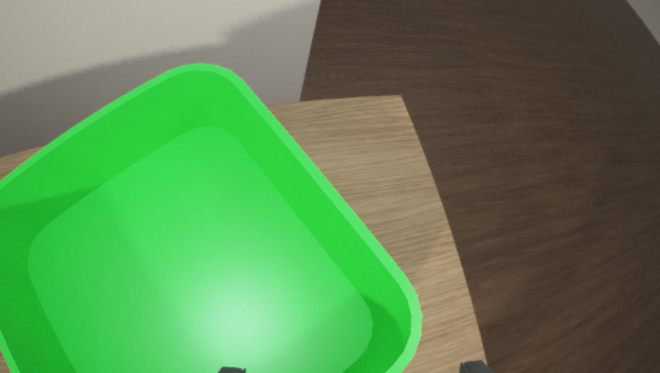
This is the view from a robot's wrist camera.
For my depth test, please say which of the bin seen at (187, 282) and the point at (628, 200) is the farther object.
A) the bin seen at (187, 282) B) the point at (628, 200)
Answer: B)
distance from the bin seen at (187, 282) to the point at (457, 190)?
A) 368 centimetres B) 701 centimetres C) 193 centimetres D) 102 centimetres
Answer: D)
Please report how much more distance separates the camera from the point at (320, 49) than from the point at (28, 224).
A) 26 centimetres B) 52 centimetres C) 206 centimetres D) 103 centimetres
Answer: D)
Of the point at (160, 362) and the point at (457, 190), which lies nearer to the camera?
A) the point at (457, 190) B) the point at (160, 362)
Answer: B)
camera to the point at (161, 155) distance pls
A) 65 centimetres B) 30 centimetres
Answer: B)
I want to know how far the point at (607, 209) is from the camera.
A) 55 centimetres B) 84 centimetres C) 127 centimetres
Answer: C)
